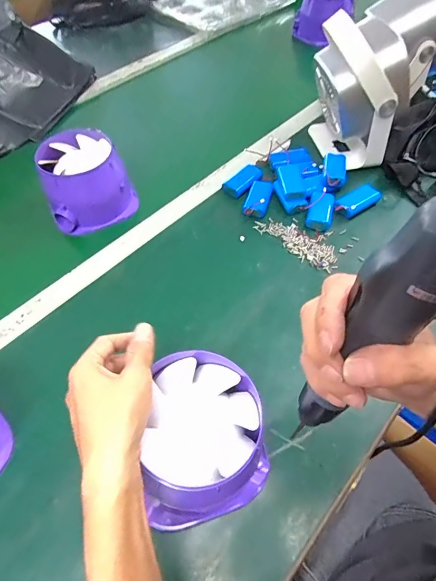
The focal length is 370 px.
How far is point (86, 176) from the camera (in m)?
0.545
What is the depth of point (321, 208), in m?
0.568
